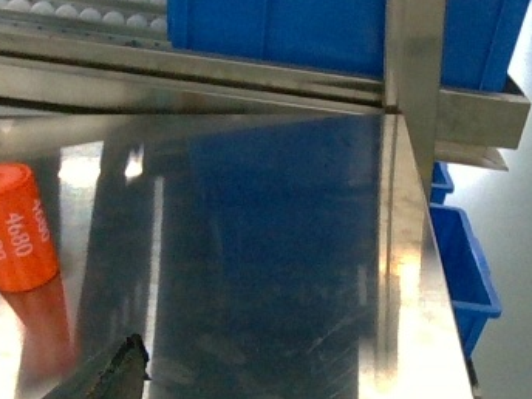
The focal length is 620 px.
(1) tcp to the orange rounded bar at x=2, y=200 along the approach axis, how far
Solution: 280 millimeters
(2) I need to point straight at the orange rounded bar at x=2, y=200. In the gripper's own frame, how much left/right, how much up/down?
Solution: left: 237 millimeters, down: 129 millimeters
